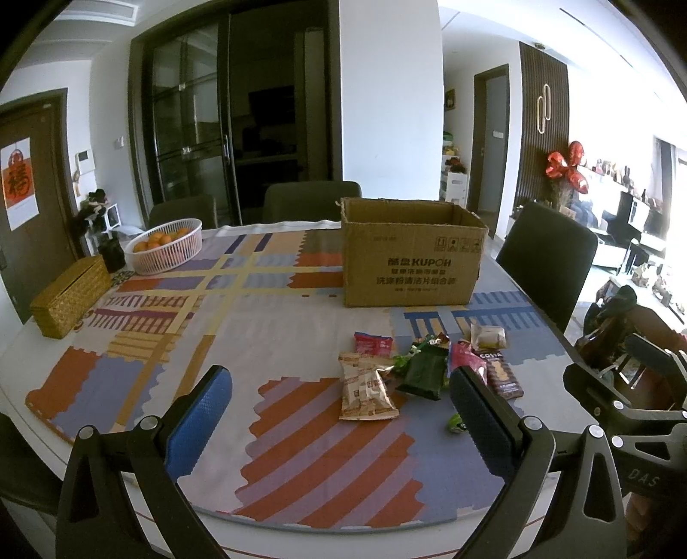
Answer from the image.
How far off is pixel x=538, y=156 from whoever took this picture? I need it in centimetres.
Its depth is about 183.8 cm.
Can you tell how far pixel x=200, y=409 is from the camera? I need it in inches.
Approximately 3.0 in.
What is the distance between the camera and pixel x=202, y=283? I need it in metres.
The camera is 0.535 m from pixel x=202, y=283.
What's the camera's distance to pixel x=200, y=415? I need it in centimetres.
Estimated at 7.6 cm.
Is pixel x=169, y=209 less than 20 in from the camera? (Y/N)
N
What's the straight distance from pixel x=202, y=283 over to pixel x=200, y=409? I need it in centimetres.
52.9 cm
